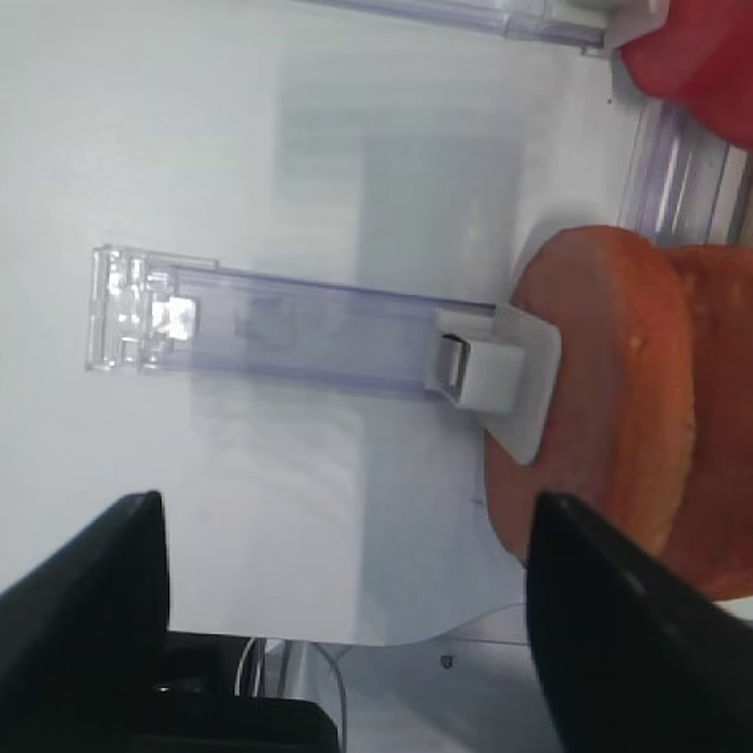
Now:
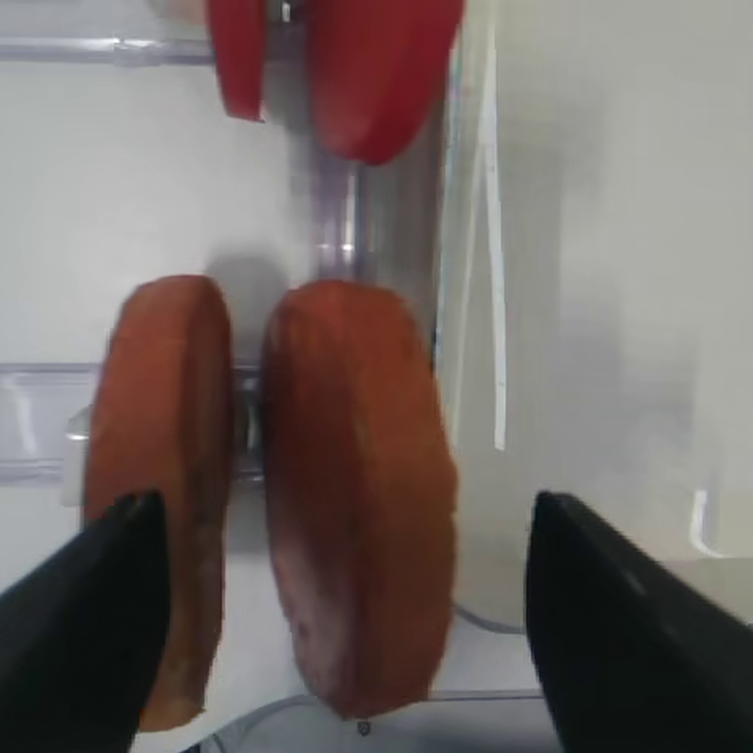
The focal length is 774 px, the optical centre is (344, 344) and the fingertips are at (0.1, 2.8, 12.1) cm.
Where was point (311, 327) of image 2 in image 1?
[736, 280]
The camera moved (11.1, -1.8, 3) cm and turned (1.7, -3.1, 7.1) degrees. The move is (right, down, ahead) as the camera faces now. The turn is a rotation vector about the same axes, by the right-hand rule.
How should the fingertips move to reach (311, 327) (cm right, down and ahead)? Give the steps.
Match in image 1: (736, 280)
Lens distortion: small
Corrected for the turn = (736, 280) rotated by (-1.7, 3.1, -7.1) degrees = (779, 250)
Parallax in x = 779 - 311 = 468 px
Pixels from centre = 779 - 344 = 435 px
Depth = (focal length * move right - pixels from centre * move ahead) / parallax = (774 * 11.1 - 435 * 3) / 468 = (8591.4 - 1305) / 468 = 7286.4 / 468 = 15.6 cm
Right of the camera = (x - centre x) * depth / focal length = (311 - 344) * 15.6 / 774 = -0.7 cm
Down from the camera = (y - centre y) * depth / focal length = (327 - 344) * 15.6 / 774 = -0.3 cm
Offset = (right, down, depth) - fingertips = (-0.7, -0.3, 15.6) - (0.1, 2.8, 12.1) = (-0.8, -3.1, 3.5) cm
Would the fingertips close on that exact spot? no
